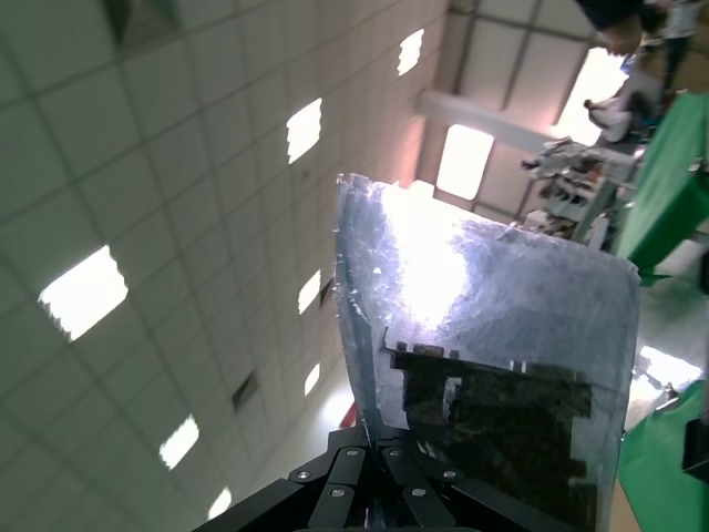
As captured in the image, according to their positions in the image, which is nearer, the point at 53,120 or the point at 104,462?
the point at 53,120

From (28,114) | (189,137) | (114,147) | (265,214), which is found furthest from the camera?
(265,214)

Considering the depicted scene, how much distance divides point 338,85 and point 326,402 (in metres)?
6.16

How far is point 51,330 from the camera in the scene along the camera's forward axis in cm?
309.4

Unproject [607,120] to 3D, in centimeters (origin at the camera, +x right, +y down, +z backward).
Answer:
(351.4, -197.4, -590.6)

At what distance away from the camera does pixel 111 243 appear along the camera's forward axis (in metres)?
3.26

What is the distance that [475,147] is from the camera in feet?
26.88

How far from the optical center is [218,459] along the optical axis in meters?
6.28

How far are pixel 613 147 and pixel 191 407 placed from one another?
259.49 inches

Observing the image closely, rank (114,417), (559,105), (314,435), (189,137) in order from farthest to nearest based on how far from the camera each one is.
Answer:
(314,435) > (559,105) > (114,417) > (189,137)

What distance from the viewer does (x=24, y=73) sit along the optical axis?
2346 mm

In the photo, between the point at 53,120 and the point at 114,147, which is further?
the point at 114,147

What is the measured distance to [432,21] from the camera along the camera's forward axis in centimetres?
693.1

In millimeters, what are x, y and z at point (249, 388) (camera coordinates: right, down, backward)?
(-1465, 1788, -6247)

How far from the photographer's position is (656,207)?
1.63m

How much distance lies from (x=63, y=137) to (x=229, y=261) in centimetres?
219.5

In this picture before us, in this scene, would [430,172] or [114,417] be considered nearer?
[114,417]

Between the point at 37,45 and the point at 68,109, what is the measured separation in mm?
362

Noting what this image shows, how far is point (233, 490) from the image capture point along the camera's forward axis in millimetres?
7174

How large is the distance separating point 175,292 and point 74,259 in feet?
3.73

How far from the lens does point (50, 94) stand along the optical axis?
249.5 cm

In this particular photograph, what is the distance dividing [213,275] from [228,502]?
475.8 centimetres

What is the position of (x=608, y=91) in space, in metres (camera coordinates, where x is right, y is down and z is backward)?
(3.991, -2.680, -6.675)
